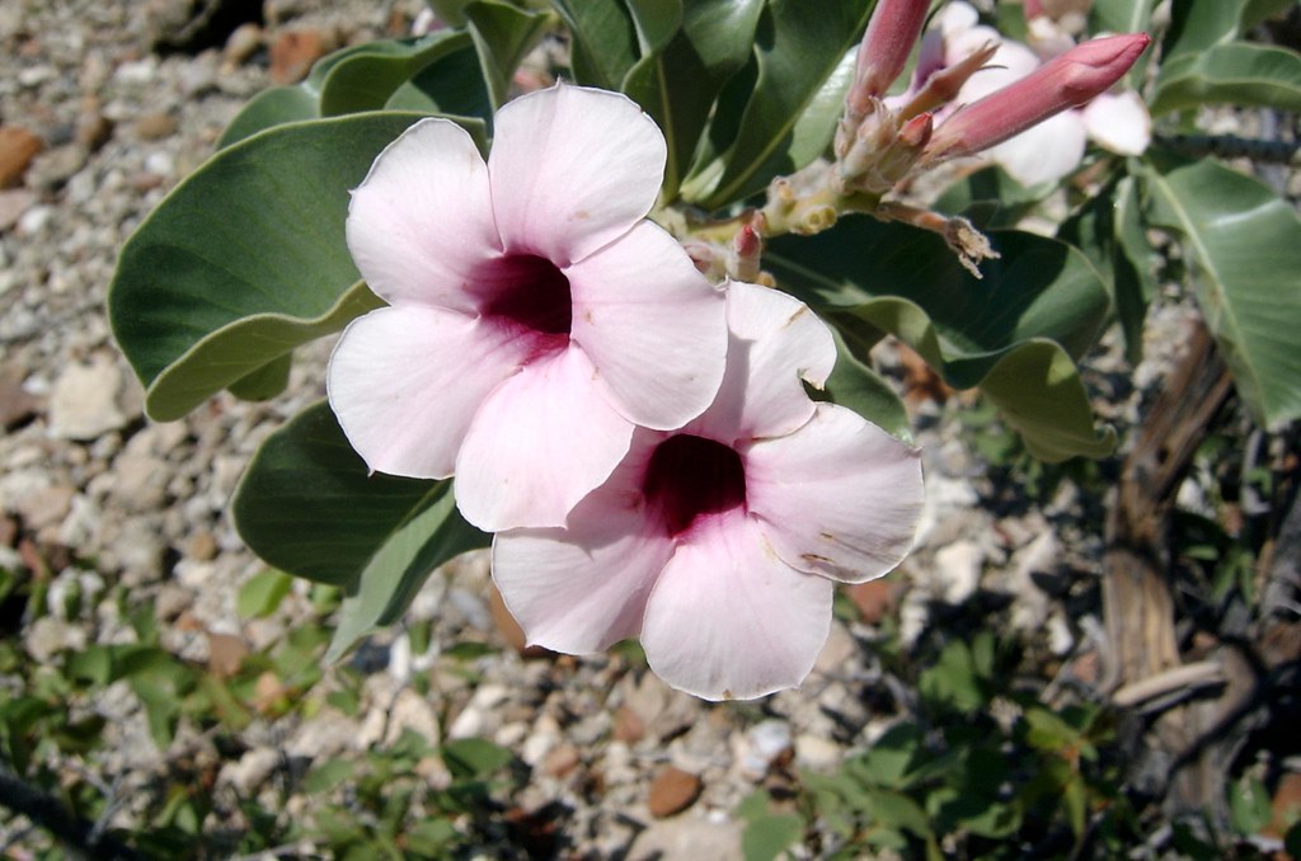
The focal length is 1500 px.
Input: Along whichever side is longest, how long is the flower petal at column 586, row 569? No need to be exact.
Output: 4 centimetres
Input: checking depth order, the broad oval leaf at column 967, row 316 or the elongated pointed bud at column 1038, row 95 nearer the camera?
Output: the elongated pointed bud
Input: Work out how long the elongated pointed bud at column 1038, row 95 is. No need to be exact.
Output: 4 centimetres
Input: Depth to the flower petal at column 586, row 569, please. No need to be exact.
Output: 23 centimetres
Input: Calculate the distance from the flower petal at column 586, row 569 to the elongated pointed bud at column 1038, row 95. No need to be exact.
Output: 10 centimetres
